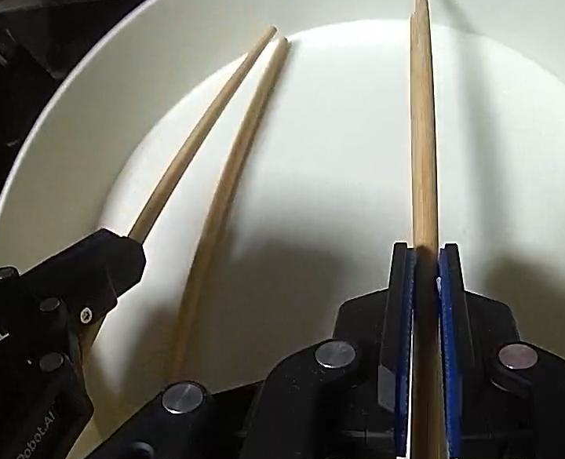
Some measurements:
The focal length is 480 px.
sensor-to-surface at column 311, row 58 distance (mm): 233
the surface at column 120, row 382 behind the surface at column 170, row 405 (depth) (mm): 136
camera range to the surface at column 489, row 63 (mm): 188
